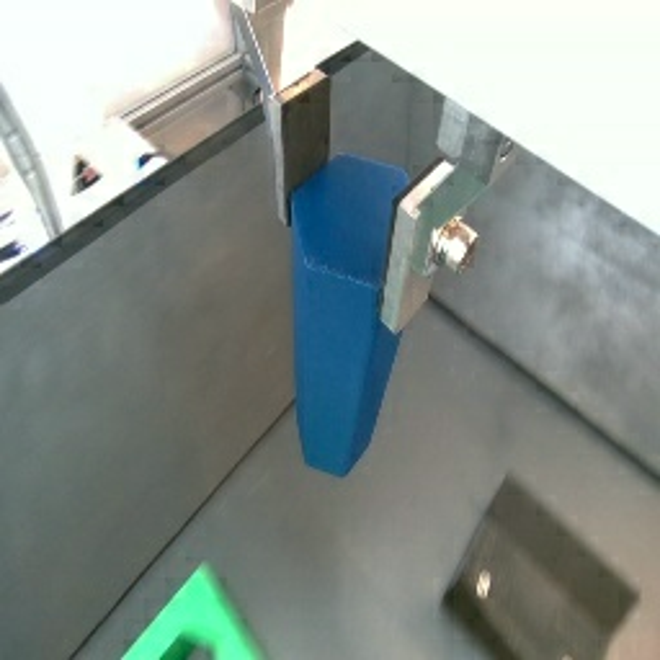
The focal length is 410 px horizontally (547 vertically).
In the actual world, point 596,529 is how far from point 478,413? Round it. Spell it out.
thirteen centimetres

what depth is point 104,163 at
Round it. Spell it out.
forty-eight centimetres

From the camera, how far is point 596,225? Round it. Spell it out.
forty-four centimetres

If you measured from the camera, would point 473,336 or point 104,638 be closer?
point 104,638

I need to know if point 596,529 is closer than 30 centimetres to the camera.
no

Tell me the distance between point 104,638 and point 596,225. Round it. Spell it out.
fifty-seven centimetres

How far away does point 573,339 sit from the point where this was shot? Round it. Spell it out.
forty-four centimetres

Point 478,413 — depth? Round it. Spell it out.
forty-five centimetres

